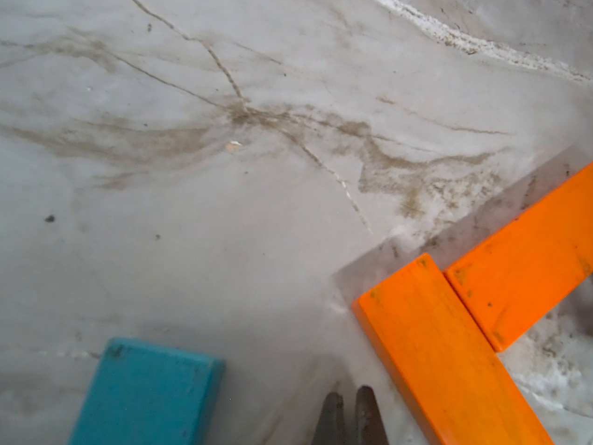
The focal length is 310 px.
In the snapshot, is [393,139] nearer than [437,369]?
No

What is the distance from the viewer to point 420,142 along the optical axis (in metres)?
0.13

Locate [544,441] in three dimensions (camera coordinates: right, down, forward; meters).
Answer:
(0.071, 0.059, 0.080)

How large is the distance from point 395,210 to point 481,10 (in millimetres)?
120

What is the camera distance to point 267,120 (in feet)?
0.43

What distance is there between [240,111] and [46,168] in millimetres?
69

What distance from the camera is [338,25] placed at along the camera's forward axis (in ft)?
0.48

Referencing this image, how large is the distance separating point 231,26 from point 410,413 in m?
0.16

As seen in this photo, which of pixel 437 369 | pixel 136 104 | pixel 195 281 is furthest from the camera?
pixel 136 104

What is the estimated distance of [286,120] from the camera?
131mm

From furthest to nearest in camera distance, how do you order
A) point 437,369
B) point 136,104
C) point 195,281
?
point 136,104 > point 195,281 > point 437,369

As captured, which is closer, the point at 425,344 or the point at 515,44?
the point at 425,344

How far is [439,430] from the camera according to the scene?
8.2 centimetres

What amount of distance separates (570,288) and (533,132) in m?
0.07

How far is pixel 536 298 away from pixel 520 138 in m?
0.07

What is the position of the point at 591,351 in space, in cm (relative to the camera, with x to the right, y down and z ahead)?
(10.8, 4.4, 10.1)

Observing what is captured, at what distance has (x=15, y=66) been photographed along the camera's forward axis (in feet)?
0.45

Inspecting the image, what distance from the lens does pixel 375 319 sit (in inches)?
3.62

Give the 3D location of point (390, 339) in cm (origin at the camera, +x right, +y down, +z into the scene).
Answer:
(2.8, 3.3, 9.0)

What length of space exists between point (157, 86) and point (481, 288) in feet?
0.46

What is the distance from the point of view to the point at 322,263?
0.366 ft

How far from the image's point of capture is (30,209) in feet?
0.39

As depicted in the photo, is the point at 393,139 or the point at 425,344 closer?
the point at 425,344
